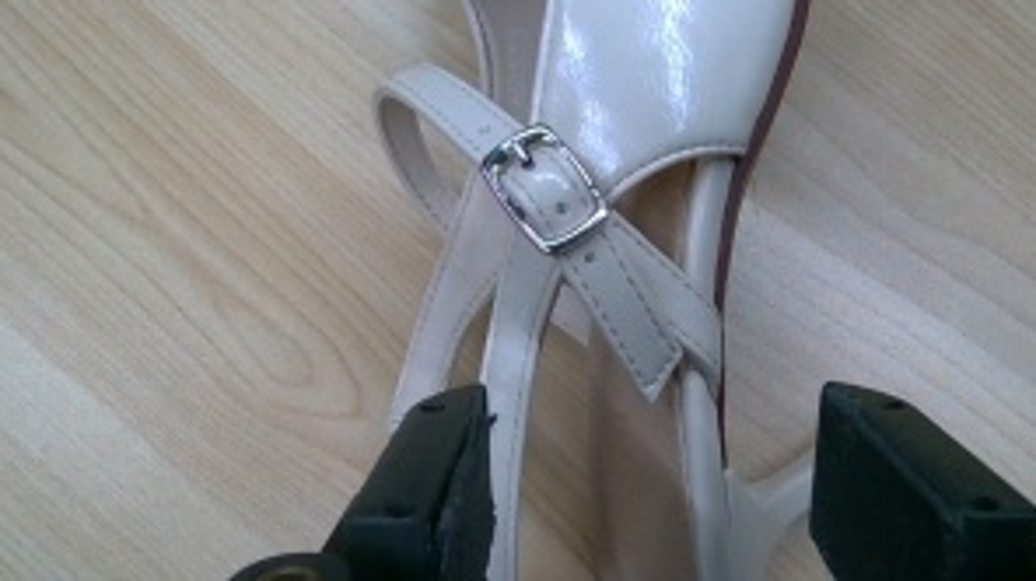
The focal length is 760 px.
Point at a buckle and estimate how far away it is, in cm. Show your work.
Pixel: (561, 180)
Edges: (509, 141), (580, 236)
Apparent size = sqrt((580 - 509)^2 + (236 - 141)^2) = 119 px
True size: about 1.7 cm
Depth = focal length * true size / apparent size = 760 * 1.7 / 119 = 10.9 cm
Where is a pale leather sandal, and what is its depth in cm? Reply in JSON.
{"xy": [635, 57], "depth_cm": 12.0}
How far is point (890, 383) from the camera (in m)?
0.18
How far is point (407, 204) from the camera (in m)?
0.18
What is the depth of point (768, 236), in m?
0.19
